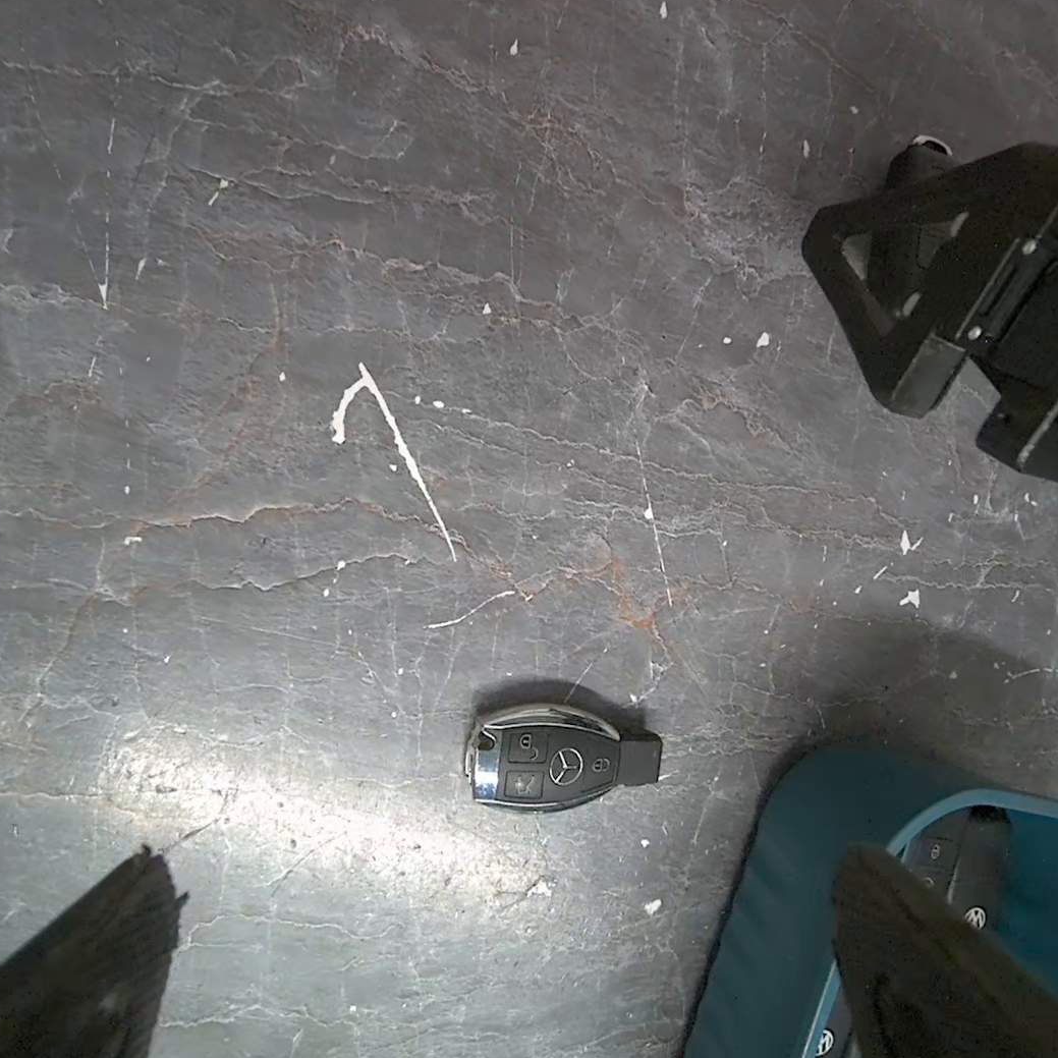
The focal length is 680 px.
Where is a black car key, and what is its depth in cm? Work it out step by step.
Position in the image: (549, 757)
Opposite edges: (464, 757), (660, 757)
Size in pixels = 660 - 464 = 196 px
Actual size ~ 7.5 cm
Distance = focal length * actual size / size in pixels = 680 * 7.5 / 196 = 26.0 cm
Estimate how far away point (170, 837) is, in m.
0.22
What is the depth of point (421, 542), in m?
0.24
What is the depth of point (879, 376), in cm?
19.9
